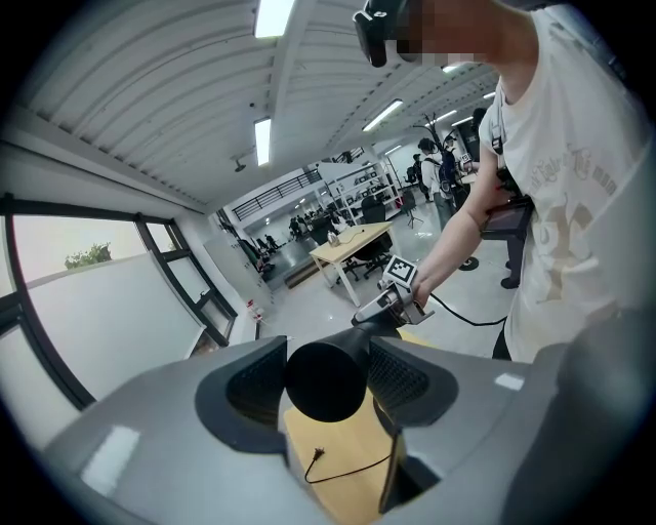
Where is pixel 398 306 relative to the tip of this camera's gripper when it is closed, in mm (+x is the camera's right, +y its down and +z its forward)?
(159, 51, 230)

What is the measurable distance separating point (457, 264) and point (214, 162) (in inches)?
124.44

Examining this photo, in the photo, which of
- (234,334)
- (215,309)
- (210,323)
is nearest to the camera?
(210,323)

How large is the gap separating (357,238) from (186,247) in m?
2.89

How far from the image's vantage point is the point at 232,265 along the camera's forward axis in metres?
2.59

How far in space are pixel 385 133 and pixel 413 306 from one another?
19.297ft

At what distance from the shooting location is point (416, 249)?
2.66m

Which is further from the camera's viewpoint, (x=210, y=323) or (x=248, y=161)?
(x=248, y=161)

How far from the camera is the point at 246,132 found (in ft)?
5.71

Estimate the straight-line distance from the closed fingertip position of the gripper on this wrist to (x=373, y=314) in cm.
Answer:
26.3

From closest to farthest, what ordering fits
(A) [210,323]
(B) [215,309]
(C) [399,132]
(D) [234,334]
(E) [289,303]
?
(A) [210,323] < (D) [234,334] < (B) [215,309] < (E) [289,303] < (C) [399,132]

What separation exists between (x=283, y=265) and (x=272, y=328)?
7.436ft

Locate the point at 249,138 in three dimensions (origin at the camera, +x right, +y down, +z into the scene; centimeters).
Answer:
(-122.9, -194.5, 192.5)

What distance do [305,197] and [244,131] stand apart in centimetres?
303.4

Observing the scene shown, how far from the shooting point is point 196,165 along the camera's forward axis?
5.592ft

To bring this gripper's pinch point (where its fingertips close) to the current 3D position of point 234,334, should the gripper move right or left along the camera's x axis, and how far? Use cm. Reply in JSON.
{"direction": "left", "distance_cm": 144.7}

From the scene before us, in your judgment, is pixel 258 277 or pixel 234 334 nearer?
pixel 234 334

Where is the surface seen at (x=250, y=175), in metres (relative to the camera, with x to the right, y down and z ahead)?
(-1.843, -2.067, 3.237)

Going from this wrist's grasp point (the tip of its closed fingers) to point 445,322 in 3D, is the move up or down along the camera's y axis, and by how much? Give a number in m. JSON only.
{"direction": "down", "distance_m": 0.564}

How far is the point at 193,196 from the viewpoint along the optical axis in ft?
7.92

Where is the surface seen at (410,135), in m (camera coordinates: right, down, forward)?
(2.835, -4.297, 4.055)

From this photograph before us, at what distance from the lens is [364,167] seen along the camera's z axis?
410.0 centimetres

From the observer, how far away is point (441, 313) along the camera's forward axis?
140.6 centimetres

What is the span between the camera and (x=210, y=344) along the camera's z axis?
170.3 cm

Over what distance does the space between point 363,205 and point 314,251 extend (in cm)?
109.5

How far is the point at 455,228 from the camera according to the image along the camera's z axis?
1.135 ft

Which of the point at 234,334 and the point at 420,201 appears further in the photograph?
the point at 420,201
